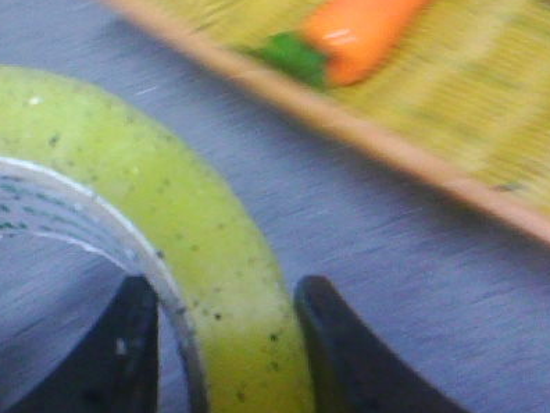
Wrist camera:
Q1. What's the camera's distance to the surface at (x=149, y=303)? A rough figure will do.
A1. 0.10 m

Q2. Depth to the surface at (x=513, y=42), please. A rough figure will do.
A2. 0.37 m

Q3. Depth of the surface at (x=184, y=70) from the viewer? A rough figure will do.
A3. 0.37 m

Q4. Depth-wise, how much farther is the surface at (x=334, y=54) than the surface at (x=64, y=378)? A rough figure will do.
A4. 0.25 m

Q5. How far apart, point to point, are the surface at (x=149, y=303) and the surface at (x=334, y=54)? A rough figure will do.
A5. 0.25 m

